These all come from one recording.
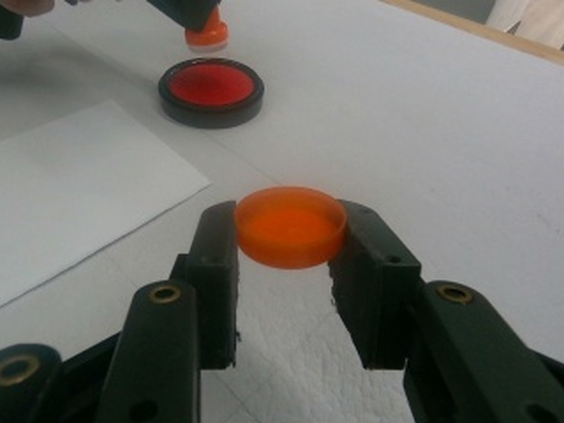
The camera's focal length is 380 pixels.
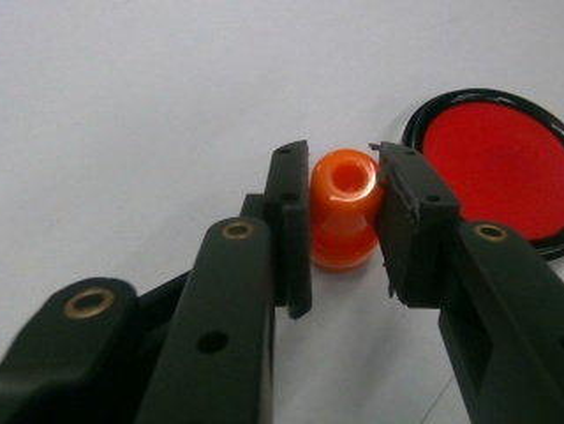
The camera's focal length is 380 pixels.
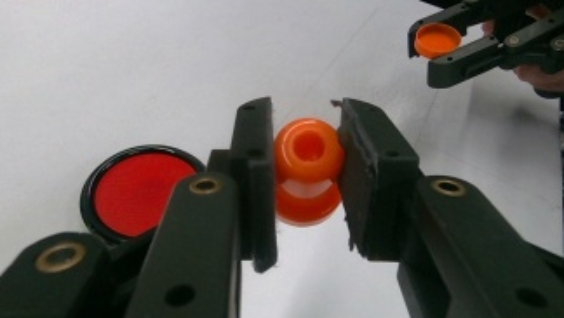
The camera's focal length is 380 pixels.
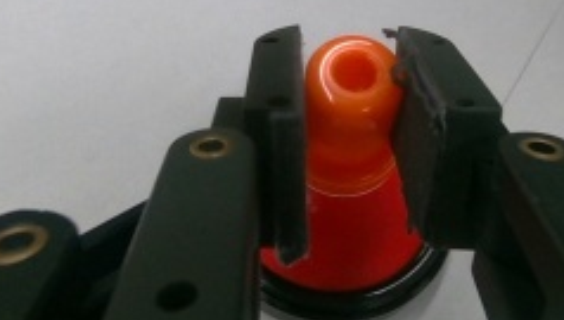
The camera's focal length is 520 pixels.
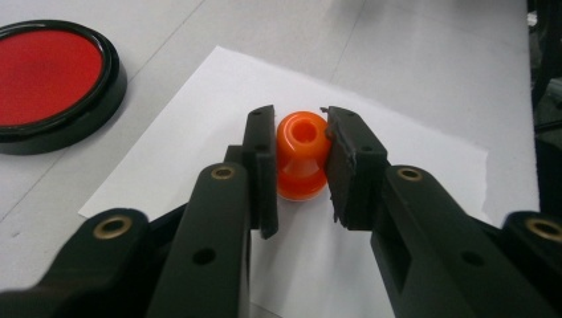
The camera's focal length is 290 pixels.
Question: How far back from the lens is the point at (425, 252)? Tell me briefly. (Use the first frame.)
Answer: 18.7 cm.

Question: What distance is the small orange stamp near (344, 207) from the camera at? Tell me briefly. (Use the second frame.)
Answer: I'd estimate 9.6 cm.

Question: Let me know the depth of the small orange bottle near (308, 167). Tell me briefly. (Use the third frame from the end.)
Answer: 10.1 cm.

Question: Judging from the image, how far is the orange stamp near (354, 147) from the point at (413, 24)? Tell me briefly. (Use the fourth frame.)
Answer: Roughly 10.8 cm.

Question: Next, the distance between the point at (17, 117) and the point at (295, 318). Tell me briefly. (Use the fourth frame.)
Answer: That's roughly 10.8 cm.

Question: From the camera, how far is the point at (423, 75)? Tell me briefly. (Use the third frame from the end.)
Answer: Maybe 34.5 cm.

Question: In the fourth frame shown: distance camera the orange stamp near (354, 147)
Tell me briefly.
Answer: About 10.3 cm.

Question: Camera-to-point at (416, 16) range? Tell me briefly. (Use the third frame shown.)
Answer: Its depth is about 42.5 cm.

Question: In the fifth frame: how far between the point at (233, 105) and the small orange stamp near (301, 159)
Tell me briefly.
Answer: Best guess: 5.7 cm.

